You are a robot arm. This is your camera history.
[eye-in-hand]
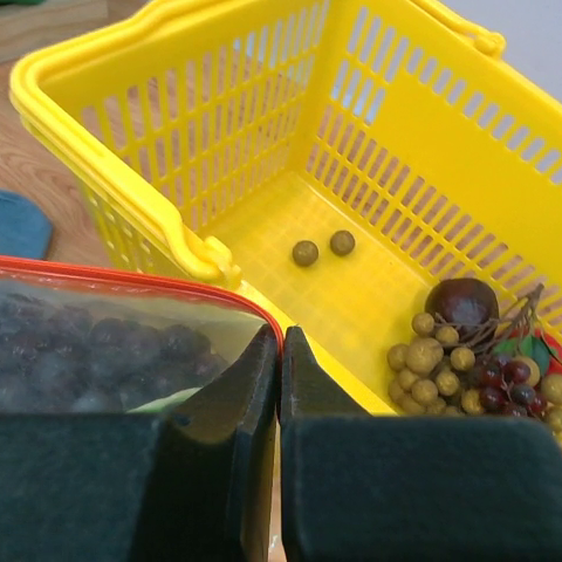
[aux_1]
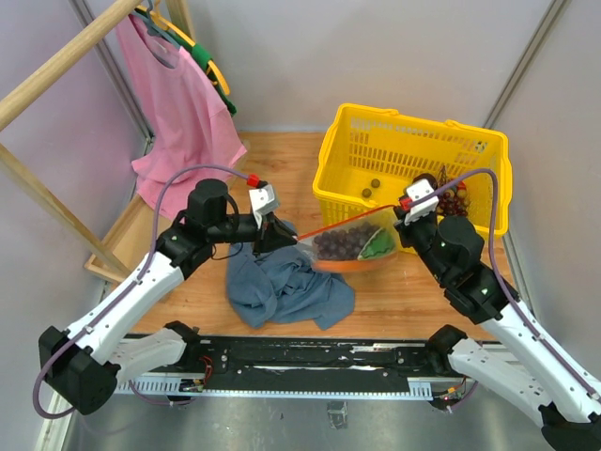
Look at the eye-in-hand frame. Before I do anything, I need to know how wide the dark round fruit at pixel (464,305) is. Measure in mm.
About 66 mm

